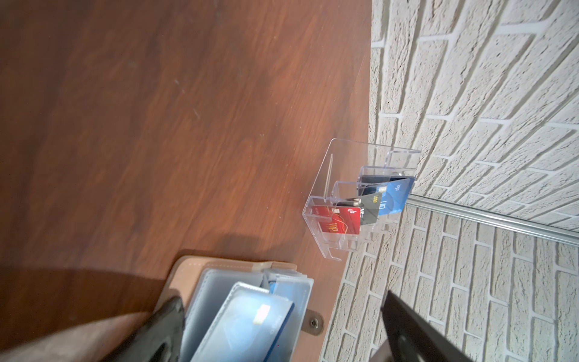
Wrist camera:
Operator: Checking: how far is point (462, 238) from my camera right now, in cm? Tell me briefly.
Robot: Point (462, 238) is at a depth of 72.1 centimeters.
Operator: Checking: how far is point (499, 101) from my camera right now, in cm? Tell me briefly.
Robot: Point (499, 101) is at a depth of 37.3 centimeters.
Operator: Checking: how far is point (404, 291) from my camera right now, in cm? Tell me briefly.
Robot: Point (404, 291) is at a depth of 71.4 centimeters.
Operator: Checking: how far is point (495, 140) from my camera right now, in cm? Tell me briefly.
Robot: Point (495, 140) is at a depth of 44.8 centimeters.
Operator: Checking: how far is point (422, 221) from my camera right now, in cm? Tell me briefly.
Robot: Point (422, 221) is at a depth of 77.9 centimeters.
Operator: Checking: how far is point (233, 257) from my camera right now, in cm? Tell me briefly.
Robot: Point (233, 257) is at a depth of 13.1 centimeters.
